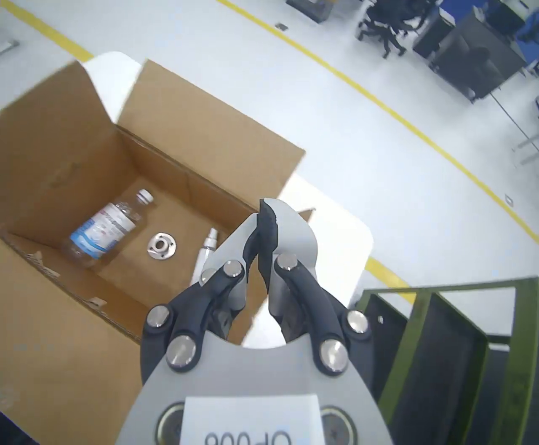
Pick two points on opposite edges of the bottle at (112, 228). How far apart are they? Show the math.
Actual size ~ 6.4 cm
Edge pixels: (98, 212), (121, 239)
Size in the image = sqrt((121 - 98)**2 + (239 - 212)**2) = 35 px
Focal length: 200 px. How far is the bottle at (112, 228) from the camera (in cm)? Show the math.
Depth = focal length * actual size / size in the image = 200 * 6.4 / 35 = 36.6 cm
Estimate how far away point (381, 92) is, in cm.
192.2
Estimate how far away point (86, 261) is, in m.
0.35
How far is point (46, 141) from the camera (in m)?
0.25
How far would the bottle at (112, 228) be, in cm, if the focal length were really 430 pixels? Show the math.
Depth = focal length * actual size / size in the image = 430 * 6.4 / 35 = 78.6 cm
